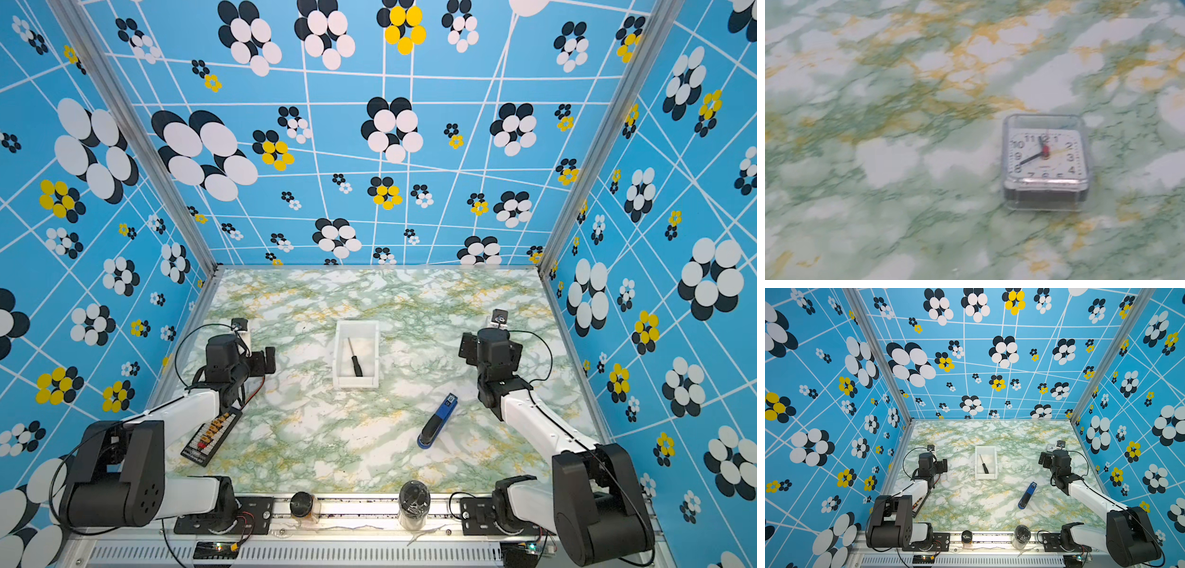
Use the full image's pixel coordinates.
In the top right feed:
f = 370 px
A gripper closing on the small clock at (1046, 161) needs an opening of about 5.6 cm.
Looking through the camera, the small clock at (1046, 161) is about 23.9 cm away.
